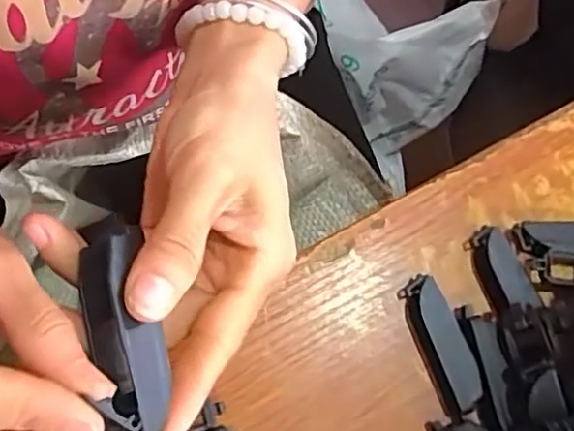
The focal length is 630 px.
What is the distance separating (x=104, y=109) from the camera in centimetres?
32.8

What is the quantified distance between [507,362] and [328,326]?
9.2 centimetres

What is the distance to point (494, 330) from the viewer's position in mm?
332

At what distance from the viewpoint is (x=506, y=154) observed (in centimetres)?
37.2

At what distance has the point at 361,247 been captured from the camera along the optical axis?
35.4cm

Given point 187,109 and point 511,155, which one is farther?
point 511,155

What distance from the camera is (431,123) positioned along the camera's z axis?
0.730 m

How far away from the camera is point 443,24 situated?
0.643m

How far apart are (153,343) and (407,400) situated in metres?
0.184

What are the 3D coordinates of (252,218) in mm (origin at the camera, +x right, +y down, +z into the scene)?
(-13, 1, 225)

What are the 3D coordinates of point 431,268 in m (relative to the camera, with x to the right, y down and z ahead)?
(0.079, 0.030, 0.357)

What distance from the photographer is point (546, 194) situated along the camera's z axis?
1.216 ft

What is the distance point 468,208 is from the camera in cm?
36.5

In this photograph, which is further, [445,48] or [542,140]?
[445,48]

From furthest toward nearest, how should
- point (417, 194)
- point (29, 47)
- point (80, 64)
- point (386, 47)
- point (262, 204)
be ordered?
1. point (386, 47)
2. point (417, 194)
3. point (80, 64)
4. point (29, 47)
5. point (262, 204)

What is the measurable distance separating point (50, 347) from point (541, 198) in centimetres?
28.9

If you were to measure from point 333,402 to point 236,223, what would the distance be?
0.512 ft

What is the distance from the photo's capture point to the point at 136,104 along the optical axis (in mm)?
339

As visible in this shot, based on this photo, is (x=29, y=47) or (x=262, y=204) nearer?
(x=262, y=204)

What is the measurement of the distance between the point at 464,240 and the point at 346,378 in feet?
0.332

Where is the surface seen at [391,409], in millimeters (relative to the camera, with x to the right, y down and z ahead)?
(55, 103, 340)

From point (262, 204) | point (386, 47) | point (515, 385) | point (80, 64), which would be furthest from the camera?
point (386, 47)

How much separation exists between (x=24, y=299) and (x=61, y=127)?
0.537 ft
